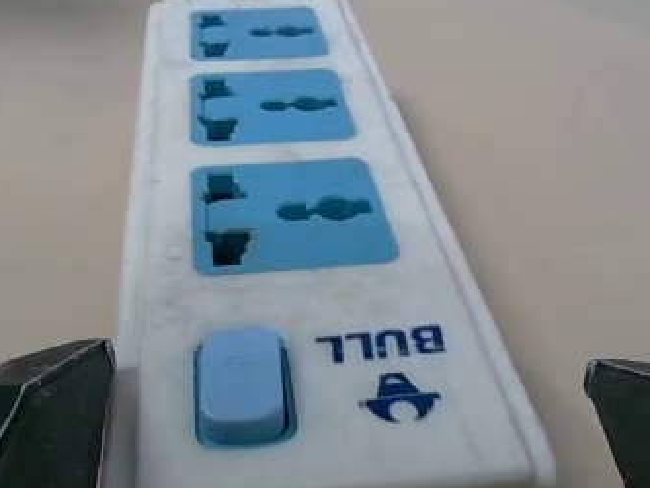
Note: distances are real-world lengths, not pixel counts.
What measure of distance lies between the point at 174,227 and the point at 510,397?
60 millimetres

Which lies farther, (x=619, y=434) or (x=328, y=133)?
(x=328, y=133)

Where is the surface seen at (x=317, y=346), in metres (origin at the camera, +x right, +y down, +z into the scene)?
(-0.001, 0.014, 0.104)

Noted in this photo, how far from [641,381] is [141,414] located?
6.0 centimetres

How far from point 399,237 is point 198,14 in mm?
113

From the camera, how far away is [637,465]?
8.9 cm

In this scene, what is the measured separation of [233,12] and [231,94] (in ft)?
0.184

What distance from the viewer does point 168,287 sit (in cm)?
11.4

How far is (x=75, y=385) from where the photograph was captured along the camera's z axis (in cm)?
8.4

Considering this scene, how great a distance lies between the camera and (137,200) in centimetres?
13.3

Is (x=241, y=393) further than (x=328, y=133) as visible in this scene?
No

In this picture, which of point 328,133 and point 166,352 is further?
point 328,133

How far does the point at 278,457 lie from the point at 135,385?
0.071ft

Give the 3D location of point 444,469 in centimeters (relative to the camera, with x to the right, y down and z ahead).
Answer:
(1.4, 2.7, 9.1)

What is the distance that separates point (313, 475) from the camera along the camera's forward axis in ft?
0.287

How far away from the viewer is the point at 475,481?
0.092 metres

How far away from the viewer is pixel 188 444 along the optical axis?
91 mm

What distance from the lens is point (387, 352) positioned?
103 mm

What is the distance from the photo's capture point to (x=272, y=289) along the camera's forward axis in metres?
0.114

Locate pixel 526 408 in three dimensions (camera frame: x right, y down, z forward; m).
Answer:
(0.025, 0.021, 0.097)
